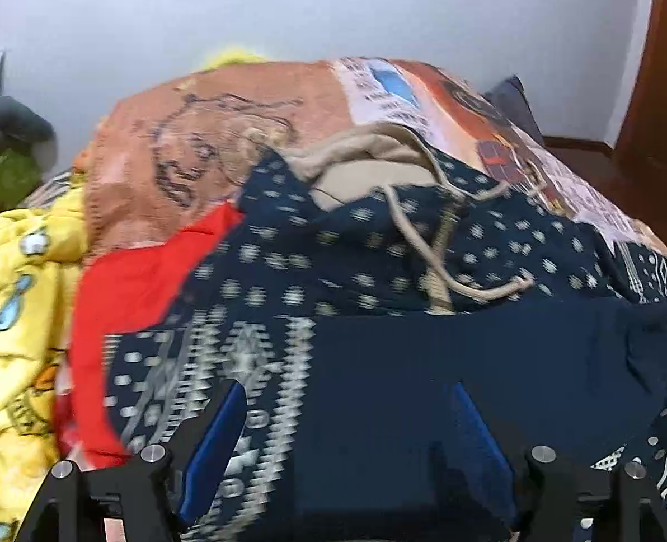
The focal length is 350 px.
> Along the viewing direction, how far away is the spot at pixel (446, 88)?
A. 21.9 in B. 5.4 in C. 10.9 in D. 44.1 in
A.
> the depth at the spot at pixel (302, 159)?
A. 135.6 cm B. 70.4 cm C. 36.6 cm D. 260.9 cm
C.
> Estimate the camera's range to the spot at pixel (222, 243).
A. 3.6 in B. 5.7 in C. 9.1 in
C.
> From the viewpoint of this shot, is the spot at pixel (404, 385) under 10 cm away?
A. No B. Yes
A.
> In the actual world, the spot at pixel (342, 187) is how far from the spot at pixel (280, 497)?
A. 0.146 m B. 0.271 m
B.
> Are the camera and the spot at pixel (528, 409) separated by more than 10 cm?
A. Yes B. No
A.
